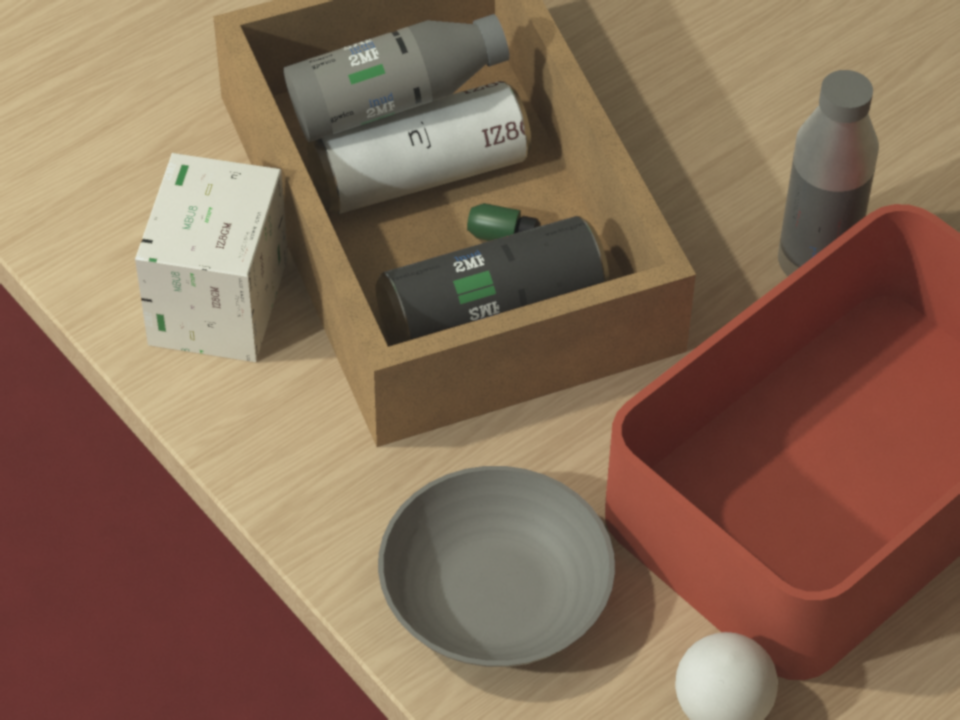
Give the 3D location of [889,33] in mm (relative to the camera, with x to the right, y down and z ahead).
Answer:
(275, -219, 1751)

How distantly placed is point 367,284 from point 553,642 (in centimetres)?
28.5

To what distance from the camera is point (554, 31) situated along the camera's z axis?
164.5cm

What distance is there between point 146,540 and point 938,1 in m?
1.039

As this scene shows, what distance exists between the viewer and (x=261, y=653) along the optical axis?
2.413m

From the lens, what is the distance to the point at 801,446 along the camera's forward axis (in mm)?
1542

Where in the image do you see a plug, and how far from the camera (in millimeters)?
[497, 221], 1617 millimeters

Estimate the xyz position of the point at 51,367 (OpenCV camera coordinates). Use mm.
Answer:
(-428, 7, 2610)

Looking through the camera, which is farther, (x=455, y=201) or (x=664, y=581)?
(x=455, y=201)

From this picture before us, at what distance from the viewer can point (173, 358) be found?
1.580 metres

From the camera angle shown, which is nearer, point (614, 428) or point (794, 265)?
point (614, 428)

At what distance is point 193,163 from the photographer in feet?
5.131

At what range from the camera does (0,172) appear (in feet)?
5.476

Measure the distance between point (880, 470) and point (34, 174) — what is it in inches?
22.34

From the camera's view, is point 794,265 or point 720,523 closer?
point 720,523

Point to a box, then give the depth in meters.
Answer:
(212, 257), 1.520 meters

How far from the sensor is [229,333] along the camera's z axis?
5.118 ft

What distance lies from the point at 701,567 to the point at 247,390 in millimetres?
306

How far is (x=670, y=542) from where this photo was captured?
4.766 feet
